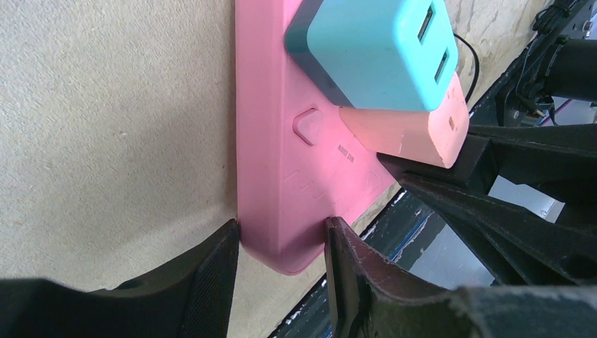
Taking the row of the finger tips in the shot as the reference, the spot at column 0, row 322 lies below it.
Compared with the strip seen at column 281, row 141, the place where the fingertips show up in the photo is lower.
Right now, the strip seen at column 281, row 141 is 0.049 m from the gripper tips.
